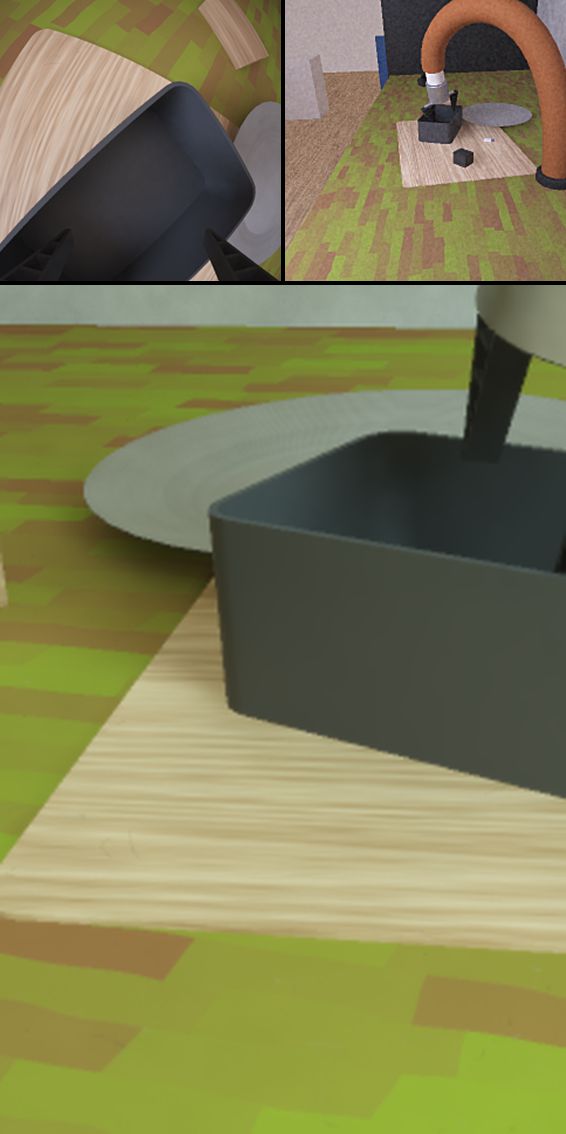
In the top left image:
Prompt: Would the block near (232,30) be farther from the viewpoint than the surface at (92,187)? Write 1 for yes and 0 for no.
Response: 1

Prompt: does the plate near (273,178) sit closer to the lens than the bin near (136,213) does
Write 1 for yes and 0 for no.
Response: 0

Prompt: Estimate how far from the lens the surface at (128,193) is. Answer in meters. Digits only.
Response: 0.149

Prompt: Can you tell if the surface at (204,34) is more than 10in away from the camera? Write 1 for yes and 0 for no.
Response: 0

